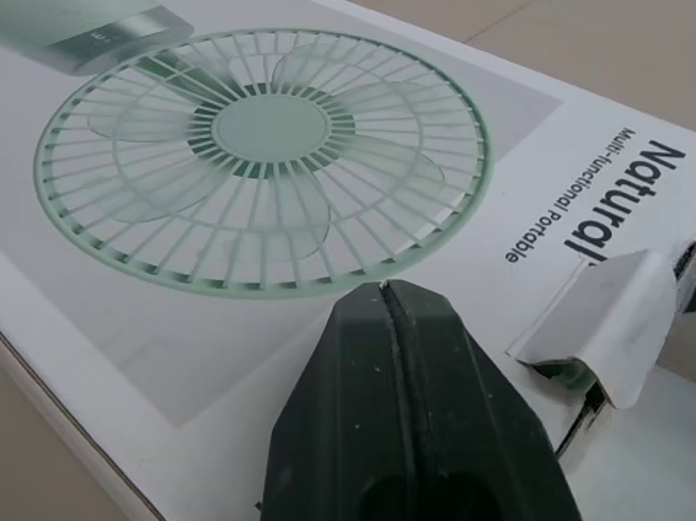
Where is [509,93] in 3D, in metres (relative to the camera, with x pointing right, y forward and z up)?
(0.047, 0.165, 0.049)

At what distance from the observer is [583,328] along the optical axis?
3.90 inches

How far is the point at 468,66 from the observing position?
0.572ft

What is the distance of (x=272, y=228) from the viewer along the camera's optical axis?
128mm

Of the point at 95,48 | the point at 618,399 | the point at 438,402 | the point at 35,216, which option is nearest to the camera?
the point at 438,402

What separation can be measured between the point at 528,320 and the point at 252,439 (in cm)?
5.7

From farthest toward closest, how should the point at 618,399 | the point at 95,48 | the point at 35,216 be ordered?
the point at 95,48 → the point at 35,216 → the point at 618,399

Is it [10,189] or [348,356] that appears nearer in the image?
[348,356]

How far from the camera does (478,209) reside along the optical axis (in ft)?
0.44

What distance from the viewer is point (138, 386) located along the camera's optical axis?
0.331ft

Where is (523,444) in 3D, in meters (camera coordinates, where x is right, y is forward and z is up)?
(0.019, 0.062, -0.020)

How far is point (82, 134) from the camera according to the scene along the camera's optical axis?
15.0 cm

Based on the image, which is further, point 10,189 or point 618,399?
point 10,189

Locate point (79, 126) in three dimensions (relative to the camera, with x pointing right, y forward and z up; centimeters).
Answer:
(-7.1, 15.2, 3.6)

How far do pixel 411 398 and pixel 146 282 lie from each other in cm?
7.2

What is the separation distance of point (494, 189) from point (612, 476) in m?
0.10

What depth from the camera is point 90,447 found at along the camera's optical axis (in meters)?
0.09

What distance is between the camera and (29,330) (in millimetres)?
109

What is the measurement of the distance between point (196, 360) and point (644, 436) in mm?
145

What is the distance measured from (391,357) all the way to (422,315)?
1.2 cm

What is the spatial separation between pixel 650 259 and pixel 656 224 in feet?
0.09

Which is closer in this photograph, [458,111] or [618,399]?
[618,399]

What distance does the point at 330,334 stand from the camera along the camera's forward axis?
8.3 centimetres
